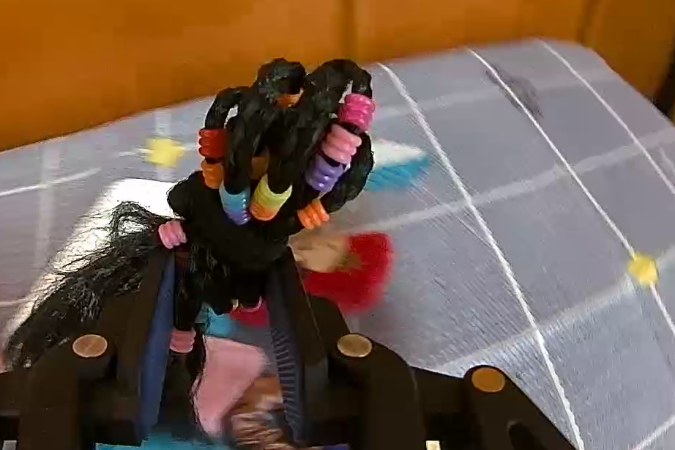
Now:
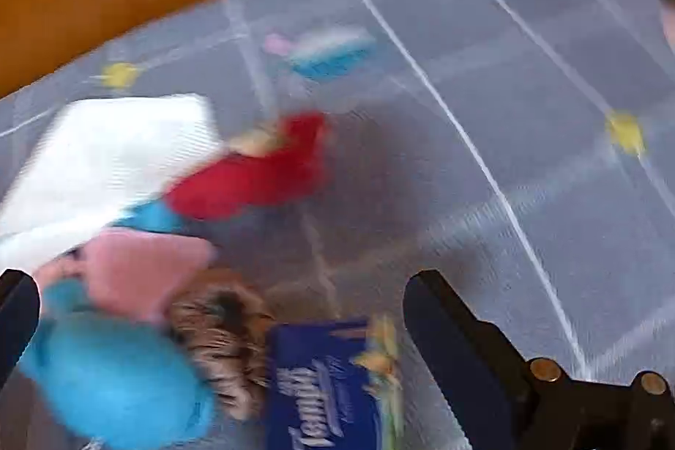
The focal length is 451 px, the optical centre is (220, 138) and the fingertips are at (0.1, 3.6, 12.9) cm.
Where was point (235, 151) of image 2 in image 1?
[297, 262]
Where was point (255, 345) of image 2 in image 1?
out of view
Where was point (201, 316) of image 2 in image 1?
[262, 429]
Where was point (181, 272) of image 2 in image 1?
[243, 382]
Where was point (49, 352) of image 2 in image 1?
out of view
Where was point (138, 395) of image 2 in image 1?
out of view
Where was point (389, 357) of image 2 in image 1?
out of view
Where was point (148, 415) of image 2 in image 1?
out of view
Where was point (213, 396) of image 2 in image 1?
out of view
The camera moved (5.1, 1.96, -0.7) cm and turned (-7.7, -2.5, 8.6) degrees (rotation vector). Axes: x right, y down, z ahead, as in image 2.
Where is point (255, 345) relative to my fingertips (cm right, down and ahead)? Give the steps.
In image 1: out of view, so can't triangulate
Depth ≈ 18.4 cm
Right of the camera ≈ 1.5 cm
Down from the camera ≈ 9.1 cm
From the fingertips = (right, down, depth) − fingertips = (1.5, 9.1, 18.4) − (0.1, 3.6, 12.9) = (1.4, 5.5, 5.5) cm
Is that point where the fingertips would close? no
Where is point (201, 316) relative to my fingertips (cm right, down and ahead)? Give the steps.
In image 1: (262, 429)
Lens distortion: too large to triangulate
Depth ≈ 18.9 cm
Right of the camera ≈ -0.8 cm
Down from the camera ≈ 7.9 cm
From the fingertips = (right, down, depth) − fingertips = (-0.8, 7.9, 18.9) − (0.1, 3.6, 12.9) = (-0.9, 4.3, 6.0) cm
Is that point where the fingertips would close? no
